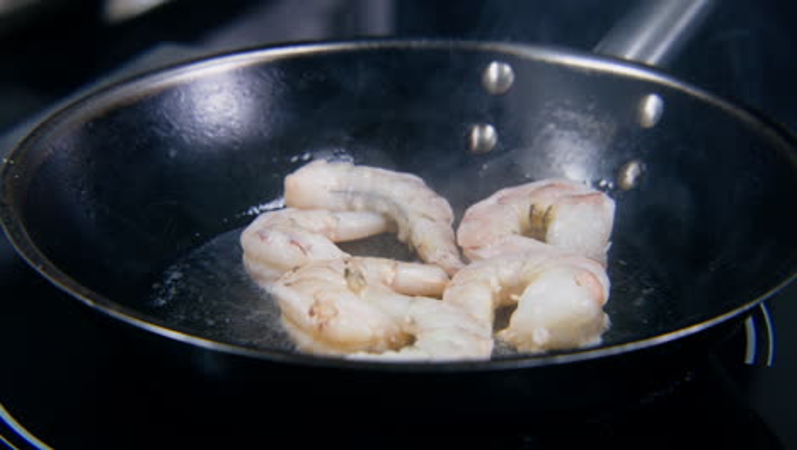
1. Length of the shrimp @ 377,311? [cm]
7.0cm
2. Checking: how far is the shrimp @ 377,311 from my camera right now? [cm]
38.5cm
